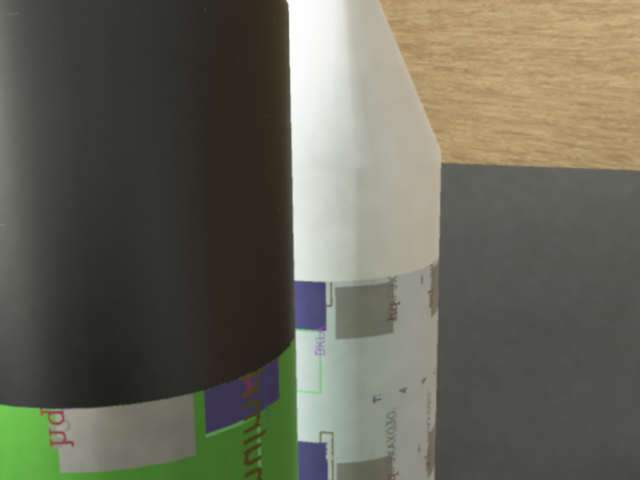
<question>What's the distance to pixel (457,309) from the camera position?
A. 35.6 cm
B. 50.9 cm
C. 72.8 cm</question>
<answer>C</answer>
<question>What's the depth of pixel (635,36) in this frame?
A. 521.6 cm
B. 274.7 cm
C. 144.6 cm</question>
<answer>B</answer>
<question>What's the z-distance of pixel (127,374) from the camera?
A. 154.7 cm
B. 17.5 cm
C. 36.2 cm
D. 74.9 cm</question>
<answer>B</answer>
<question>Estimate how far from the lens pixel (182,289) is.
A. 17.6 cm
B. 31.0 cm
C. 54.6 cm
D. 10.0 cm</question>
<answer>A</answer>
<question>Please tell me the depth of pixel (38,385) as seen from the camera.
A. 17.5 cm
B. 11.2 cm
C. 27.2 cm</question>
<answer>A</answer>
